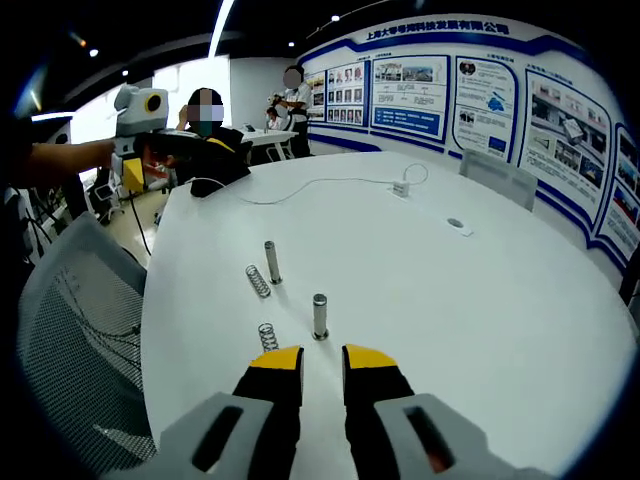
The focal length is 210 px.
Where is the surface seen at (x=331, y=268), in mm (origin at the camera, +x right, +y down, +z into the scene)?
(11, 28, 289)

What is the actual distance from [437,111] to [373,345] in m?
2.45

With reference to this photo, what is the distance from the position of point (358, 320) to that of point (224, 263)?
209 mm

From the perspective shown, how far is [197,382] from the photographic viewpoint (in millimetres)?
146

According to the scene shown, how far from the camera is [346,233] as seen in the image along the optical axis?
363 mm

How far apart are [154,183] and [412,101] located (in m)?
3.23

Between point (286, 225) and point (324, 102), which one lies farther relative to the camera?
point (324, 102)

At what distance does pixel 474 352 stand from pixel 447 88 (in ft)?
7.96

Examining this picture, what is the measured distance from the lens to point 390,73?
1884 mm

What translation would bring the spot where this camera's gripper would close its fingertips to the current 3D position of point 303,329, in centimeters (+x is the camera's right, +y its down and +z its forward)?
(-2.5, 2.3, 8.3)

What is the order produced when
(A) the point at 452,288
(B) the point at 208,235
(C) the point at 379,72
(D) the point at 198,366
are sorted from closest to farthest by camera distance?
(D) the point at 198,366, (A) the point at 452,288, (B) the point at 208,235, (C) the point at 379,72

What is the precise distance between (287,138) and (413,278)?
7.310 feet

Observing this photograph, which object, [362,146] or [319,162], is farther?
[362,146]

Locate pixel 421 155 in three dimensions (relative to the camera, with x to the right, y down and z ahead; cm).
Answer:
(114.4, -108.3, 211.5)

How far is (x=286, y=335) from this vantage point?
202 mm

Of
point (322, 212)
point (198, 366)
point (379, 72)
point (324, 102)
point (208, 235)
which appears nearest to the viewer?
point (198, 366)

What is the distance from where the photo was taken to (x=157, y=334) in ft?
0.59

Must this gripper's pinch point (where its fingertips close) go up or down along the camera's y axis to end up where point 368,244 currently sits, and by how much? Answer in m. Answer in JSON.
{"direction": "up", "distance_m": 0.067}

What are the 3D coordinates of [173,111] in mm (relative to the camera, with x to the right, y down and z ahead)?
(-3026, -2750, 2756)

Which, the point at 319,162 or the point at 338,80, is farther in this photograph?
the point at 338,80

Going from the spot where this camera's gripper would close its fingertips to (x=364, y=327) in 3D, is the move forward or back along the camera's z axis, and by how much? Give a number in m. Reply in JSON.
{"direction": "forward", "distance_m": 0.085}

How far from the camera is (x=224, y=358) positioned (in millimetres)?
173

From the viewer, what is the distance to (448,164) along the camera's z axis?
185.9 centimetres

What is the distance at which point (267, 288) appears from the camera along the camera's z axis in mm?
247

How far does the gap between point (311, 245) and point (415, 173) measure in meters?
0.62

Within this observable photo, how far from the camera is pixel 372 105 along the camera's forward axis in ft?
7.86

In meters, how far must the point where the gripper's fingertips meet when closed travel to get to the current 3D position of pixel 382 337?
0.10
